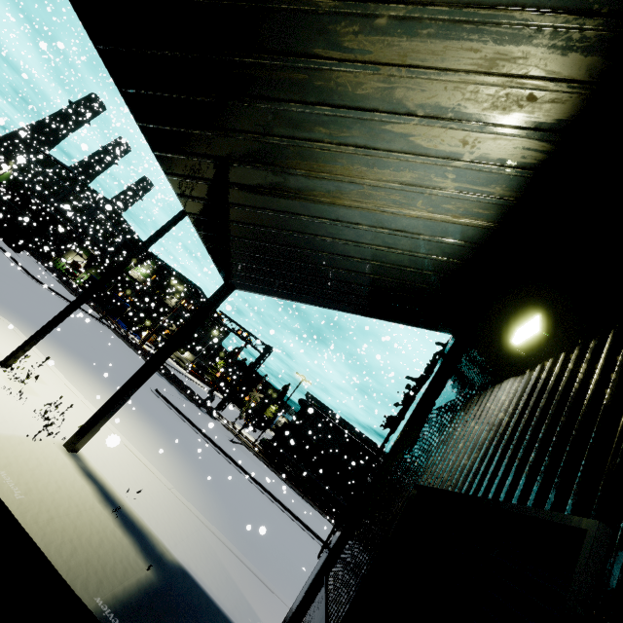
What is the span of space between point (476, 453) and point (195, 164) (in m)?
5.53

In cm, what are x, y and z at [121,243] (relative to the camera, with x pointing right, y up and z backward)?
(-3952, 1405, -6469)

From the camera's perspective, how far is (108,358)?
20641 millimetres

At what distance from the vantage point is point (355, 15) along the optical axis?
2924 mm

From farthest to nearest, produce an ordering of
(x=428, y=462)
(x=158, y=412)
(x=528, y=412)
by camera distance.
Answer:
(x=158, y=412), (x=428, y=462), (x=528, y=412)

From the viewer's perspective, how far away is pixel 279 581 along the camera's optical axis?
9.66 meters

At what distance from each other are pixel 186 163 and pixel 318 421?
2030 inches

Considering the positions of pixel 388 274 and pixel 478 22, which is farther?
pixel 388 274

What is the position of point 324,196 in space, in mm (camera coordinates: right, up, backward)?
(210, 1847, -4988)

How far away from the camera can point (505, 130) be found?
3480 mm

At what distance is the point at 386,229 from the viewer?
5293 mm

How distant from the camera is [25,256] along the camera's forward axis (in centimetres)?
3884

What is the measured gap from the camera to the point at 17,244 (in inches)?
1394

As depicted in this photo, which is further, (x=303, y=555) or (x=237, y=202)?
(x=303, y=555)

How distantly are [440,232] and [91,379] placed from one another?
1545cm

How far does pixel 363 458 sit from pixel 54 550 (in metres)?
50.3

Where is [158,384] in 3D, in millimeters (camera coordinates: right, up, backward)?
(-12997, -6148, -26406)

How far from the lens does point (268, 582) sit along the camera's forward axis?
8.23m

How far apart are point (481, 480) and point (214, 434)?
23.2 metres

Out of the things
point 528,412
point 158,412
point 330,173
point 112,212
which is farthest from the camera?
point 112,212

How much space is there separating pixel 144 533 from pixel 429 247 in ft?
25.7

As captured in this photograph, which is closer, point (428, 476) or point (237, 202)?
point (428, 476)

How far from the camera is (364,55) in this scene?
319 cm
